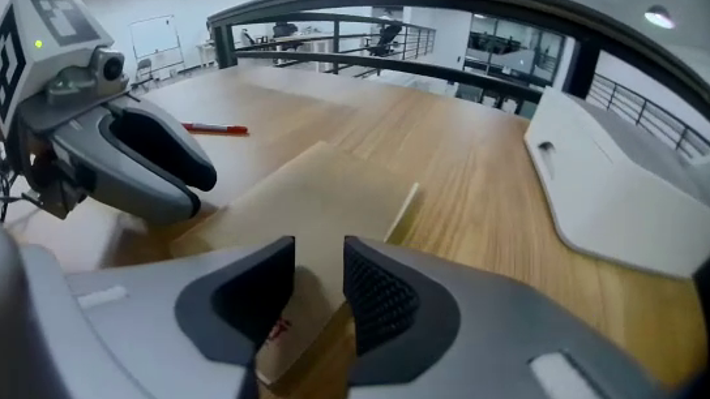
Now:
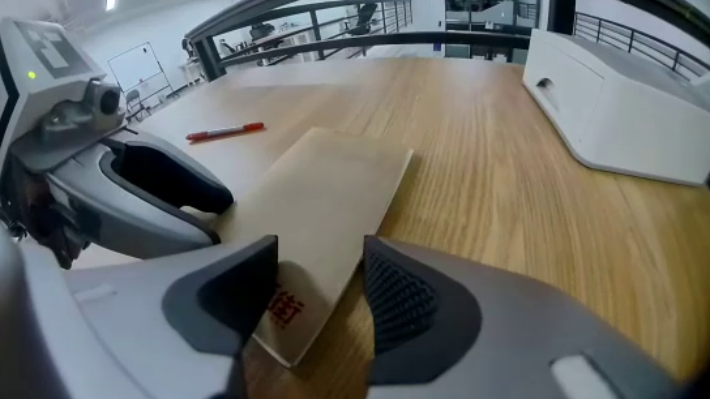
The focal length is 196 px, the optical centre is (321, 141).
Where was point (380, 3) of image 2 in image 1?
[405, 27]
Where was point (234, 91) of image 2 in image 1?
[240, 85]
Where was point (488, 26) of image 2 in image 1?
[505, 71]
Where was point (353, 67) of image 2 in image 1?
[359, 87]
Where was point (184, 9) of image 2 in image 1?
out of view
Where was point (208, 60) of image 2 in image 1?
[222, 48]
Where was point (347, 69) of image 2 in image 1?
[354, 89]
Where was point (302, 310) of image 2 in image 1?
moved
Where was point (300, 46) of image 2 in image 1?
[317, 54]
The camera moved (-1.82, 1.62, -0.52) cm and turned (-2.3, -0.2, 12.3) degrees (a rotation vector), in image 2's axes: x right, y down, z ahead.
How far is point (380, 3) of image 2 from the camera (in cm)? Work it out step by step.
In image 1: (405, 27)
Lens distortion: too large to triangulate
Depth by eye ≈ 351.6 cm
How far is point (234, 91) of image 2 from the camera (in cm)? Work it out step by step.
In image 1: (240, 85)
Lens distortion: small
Corrected for the turn = (240, 85) rotated by (2.3, 0.2, -12.3) degrees = (229, 95)
Parallax in x = 229 − 234 = -5 px, too small to triangulate
Depth by eye ≈ 46.9 cm
